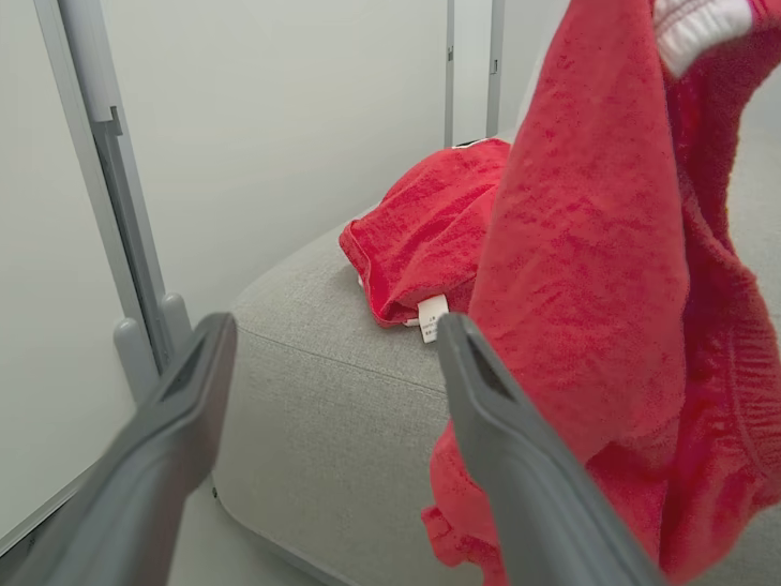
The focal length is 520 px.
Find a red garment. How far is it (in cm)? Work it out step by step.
Location: (426, 233)
Opposite edges: (388, 327), (436, 153)
Apparent span = sqrt((436 - 388)^2 + (327 - 153)^2) = 180 px
Physical span: about 14.9 cm
Distance from the camera = focal length * physical span / apparent span = 520 * 14.9 / 180 = 43.0 cm
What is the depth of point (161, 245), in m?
0.723
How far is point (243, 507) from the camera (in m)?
0.523
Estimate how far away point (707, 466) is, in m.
0.184
